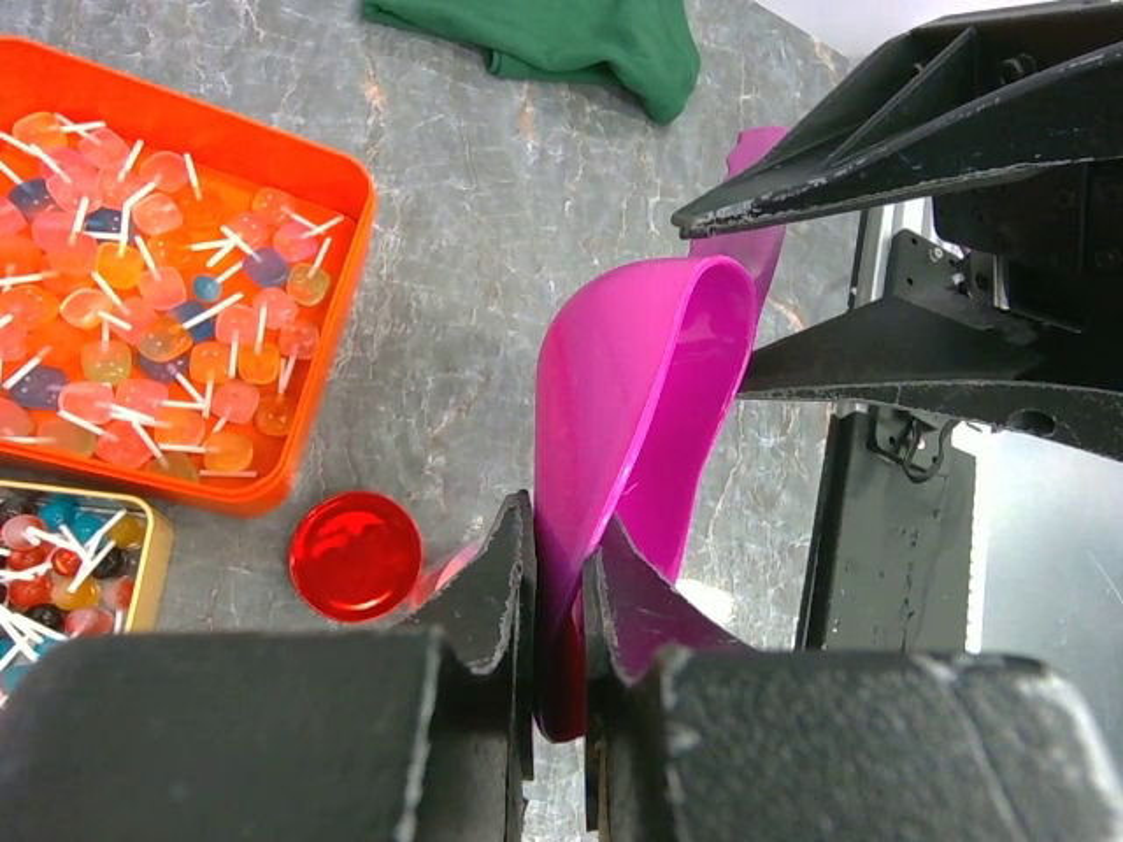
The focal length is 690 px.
From the image, the width of the red lid at pixel x=357, y=544 is estimated at 6.4 cm.
Of the two, the red lid at pixel x=357, y=544 and the shallow gold-rimmed rectangular tin at pixel x=153, y=560, the one nearest the camera is the shallow gold-rimmed rectangular tin.
The vector from the shallow gold-rimmed rectangular tin at pixel x=153, y=560 to the red lid at pixel x=357, y=544 has a length of 9.1 cm.
